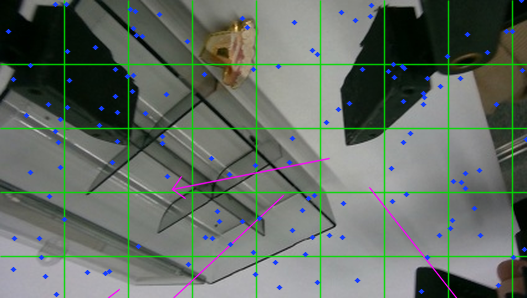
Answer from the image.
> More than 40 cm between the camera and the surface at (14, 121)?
no
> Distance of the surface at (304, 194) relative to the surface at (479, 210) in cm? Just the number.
21.2
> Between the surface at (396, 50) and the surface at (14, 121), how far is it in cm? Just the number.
21.7
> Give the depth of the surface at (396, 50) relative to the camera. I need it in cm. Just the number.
6.4
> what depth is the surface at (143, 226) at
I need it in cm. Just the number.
20.4
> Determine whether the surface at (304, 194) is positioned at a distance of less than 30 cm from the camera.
yes
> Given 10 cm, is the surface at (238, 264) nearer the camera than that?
no
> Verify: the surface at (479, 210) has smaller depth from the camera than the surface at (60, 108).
no
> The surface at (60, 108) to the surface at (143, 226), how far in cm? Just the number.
15.6
